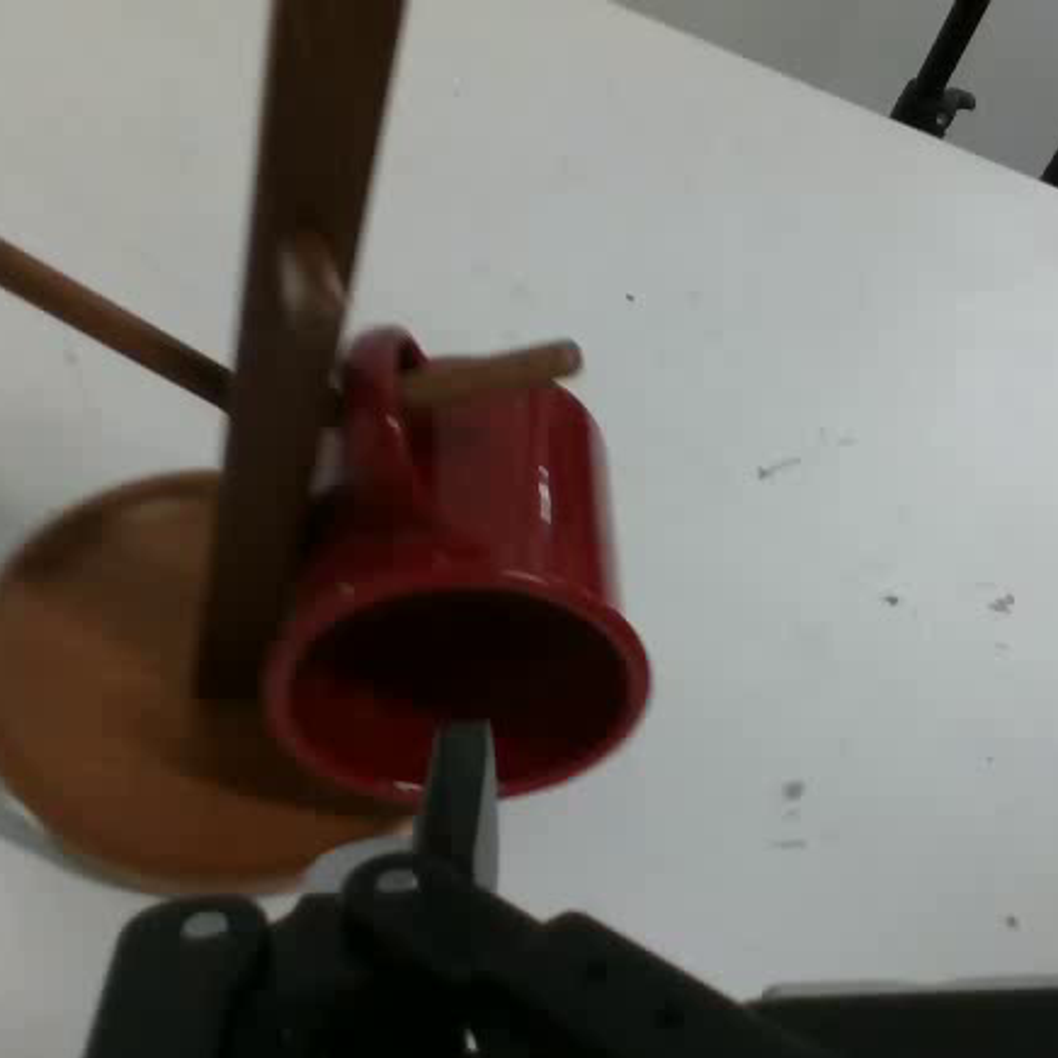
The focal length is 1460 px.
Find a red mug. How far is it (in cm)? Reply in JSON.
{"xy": [484, 641], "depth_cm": 44.4}
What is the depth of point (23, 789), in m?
0.41
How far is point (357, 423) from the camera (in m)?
0.34
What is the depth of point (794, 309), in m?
0.64
